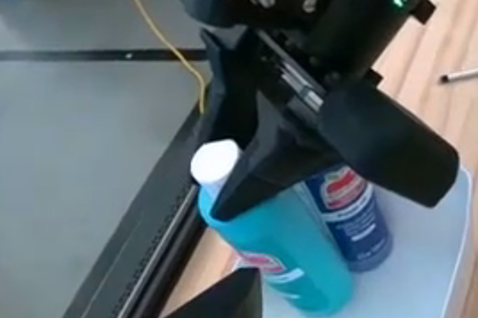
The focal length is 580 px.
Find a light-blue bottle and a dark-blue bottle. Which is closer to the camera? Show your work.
Light-blue bottle: pixel (286, 256), depth ≈ 33.7 cm
Dark-blue bottle: pixel (355, 220), depth ≈ 37.8 cm
Depths: 33.7 < 37.8
Closer: light-blue bottle
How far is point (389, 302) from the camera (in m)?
0.415
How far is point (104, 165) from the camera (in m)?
2.068
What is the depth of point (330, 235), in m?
0.385
